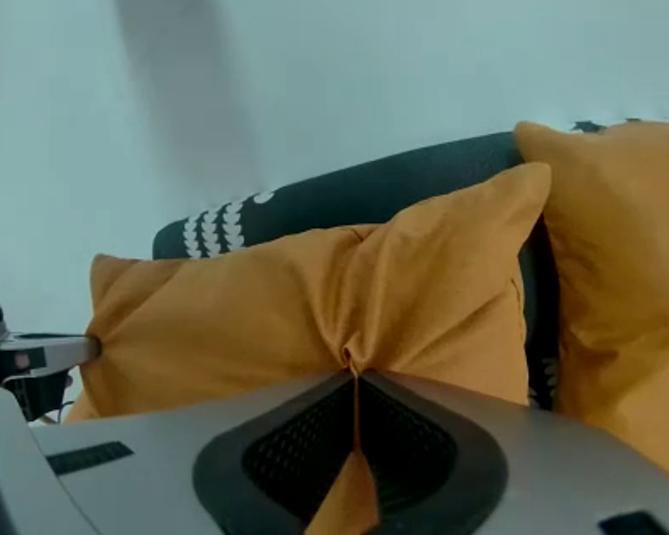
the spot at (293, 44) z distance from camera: 9 inches
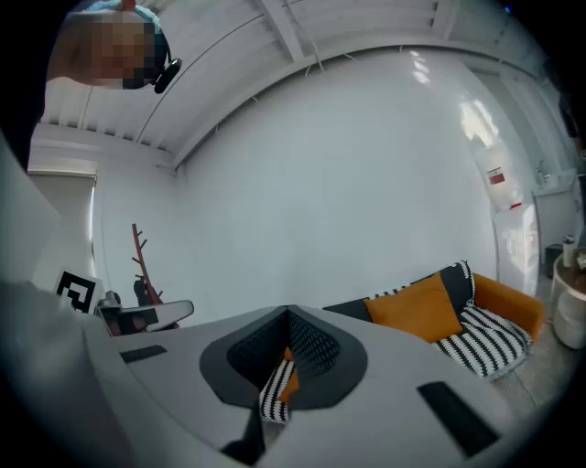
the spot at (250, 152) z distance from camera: 43 inches
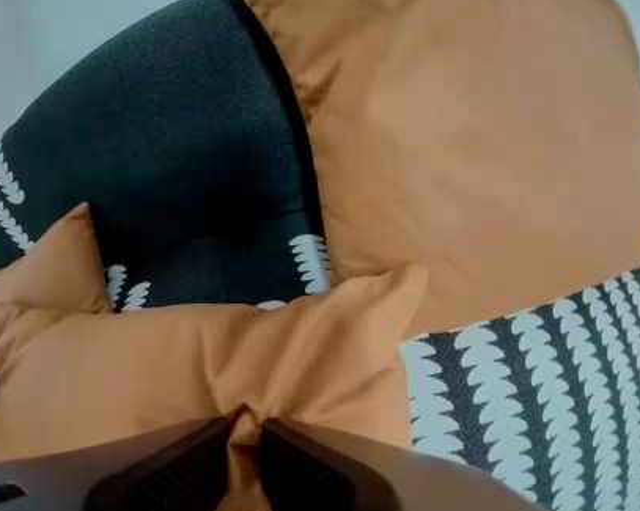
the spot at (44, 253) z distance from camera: 7 inches
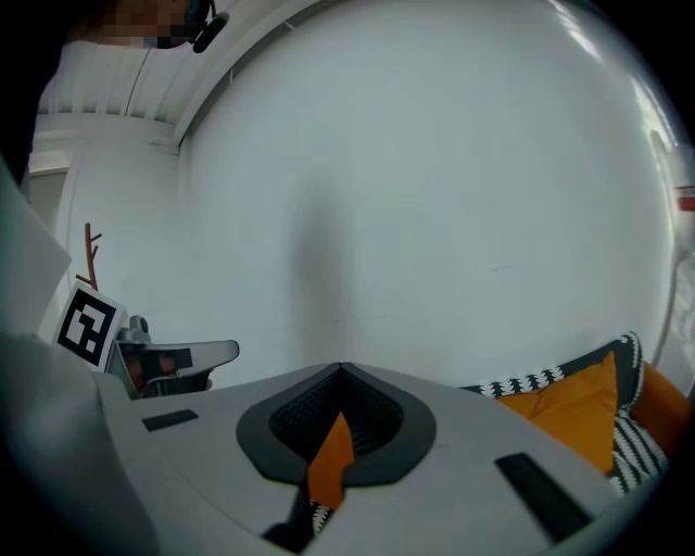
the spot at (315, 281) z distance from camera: 21 inches
